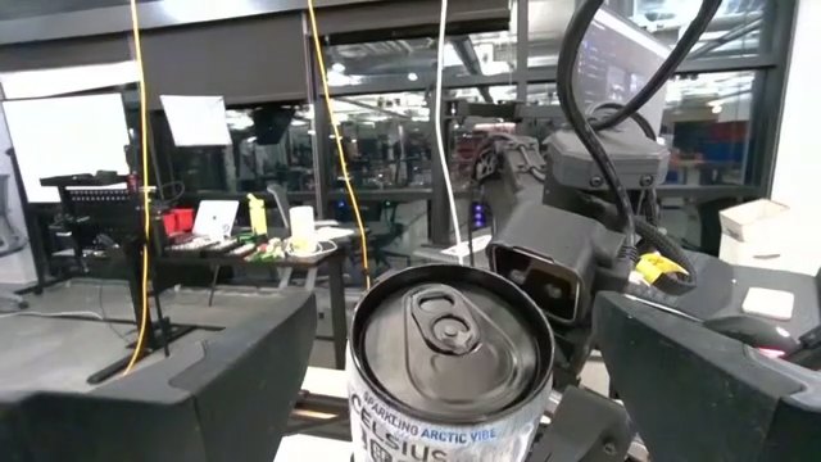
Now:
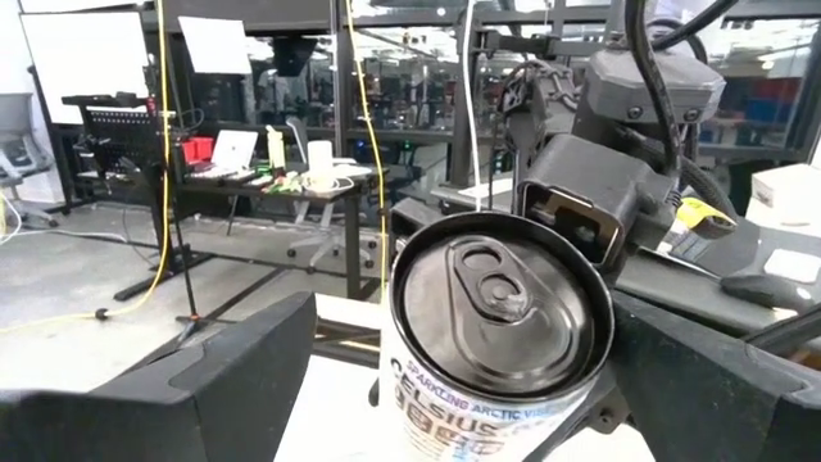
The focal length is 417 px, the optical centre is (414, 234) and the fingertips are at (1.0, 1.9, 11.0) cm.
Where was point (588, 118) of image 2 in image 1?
[555, 189]
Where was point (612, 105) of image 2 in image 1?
[575, 176]
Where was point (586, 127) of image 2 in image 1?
[555, 197]
